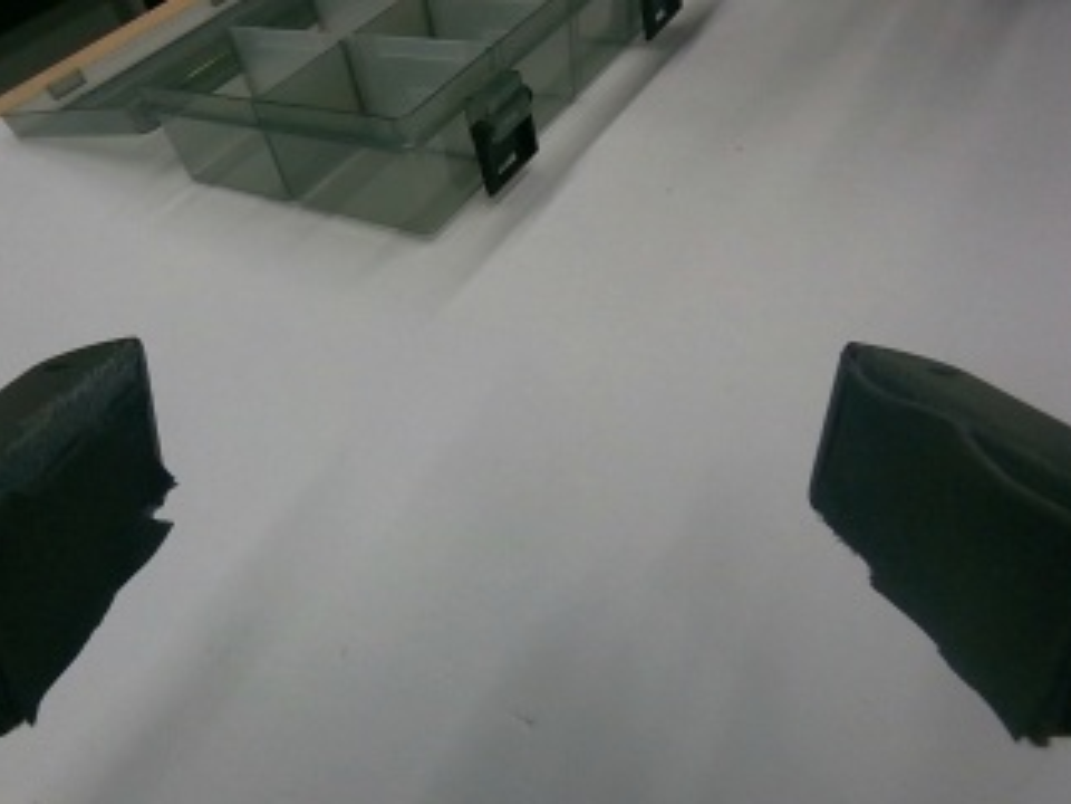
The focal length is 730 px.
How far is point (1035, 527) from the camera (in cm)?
6.5
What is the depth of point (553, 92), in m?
0.26
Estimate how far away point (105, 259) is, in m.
0.27
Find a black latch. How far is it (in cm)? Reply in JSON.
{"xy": [500, 108], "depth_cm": 22.4}
